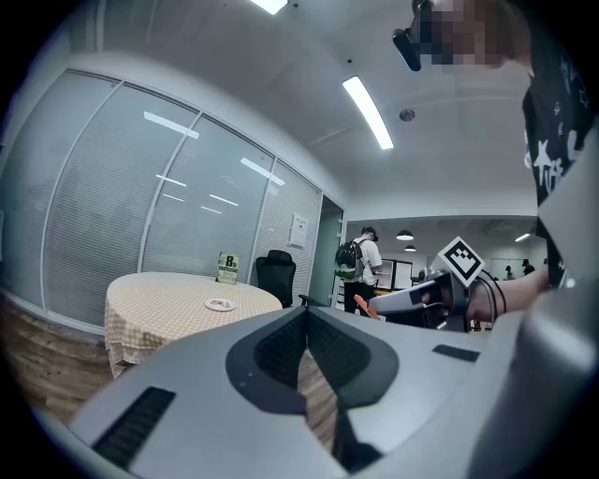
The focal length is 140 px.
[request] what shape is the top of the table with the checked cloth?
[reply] the tabletop is round.
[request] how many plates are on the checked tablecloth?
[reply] just one
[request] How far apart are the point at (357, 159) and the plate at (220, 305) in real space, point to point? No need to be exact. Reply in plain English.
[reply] About 3.3 metres, straight-line.
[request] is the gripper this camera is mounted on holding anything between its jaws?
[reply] no, there's nothing between its jaws.
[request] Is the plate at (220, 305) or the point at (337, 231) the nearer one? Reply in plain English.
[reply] The plate at (220, 305) is closest.
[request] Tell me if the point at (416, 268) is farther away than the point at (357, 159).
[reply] Yes.
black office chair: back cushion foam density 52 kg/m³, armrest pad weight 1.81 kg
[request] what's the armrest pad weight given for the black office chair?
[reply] 1.81 kg
